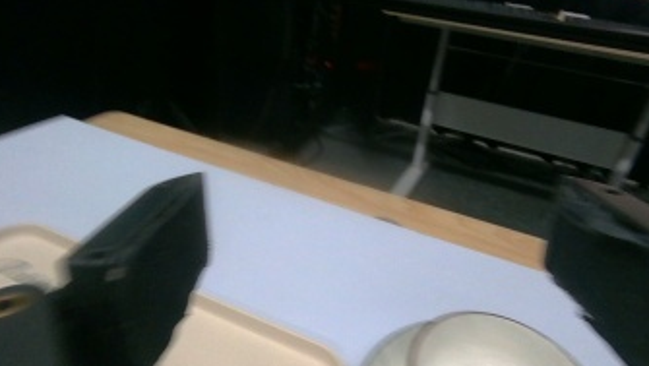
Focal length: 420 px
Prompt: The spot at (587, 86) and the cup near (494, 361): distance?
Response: 169.8cm

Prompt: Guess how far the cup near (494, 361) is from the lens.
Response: 28.6cm

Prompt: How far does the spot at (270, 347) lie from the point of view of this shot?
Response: 34.7cm

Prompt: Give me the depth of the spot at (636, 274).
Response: 6.7cm

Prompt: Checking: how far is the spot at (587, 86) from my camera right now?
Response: 162.0cm

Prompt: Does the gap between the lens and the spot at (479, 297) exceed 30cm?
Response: yes

